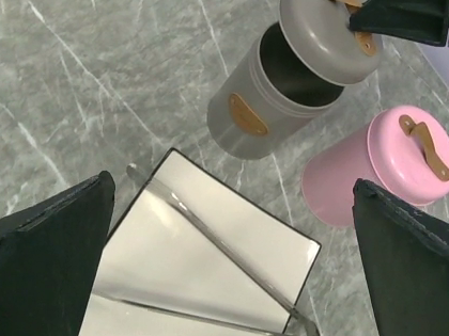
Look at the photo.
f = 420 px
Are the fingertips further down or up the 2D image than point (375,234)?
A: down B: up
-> B
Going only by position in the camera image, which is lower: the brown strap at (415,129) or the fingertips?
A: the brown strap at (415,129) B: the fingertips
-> B
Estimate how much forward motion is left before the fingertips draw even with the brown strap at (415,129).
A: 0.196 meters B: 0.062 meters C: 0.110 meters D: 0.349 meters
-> A
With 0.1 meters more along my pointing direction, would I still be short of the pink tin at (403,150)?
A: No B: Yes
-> B
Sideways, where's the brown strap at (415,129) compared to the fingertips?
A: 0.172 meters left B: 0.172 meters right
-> B
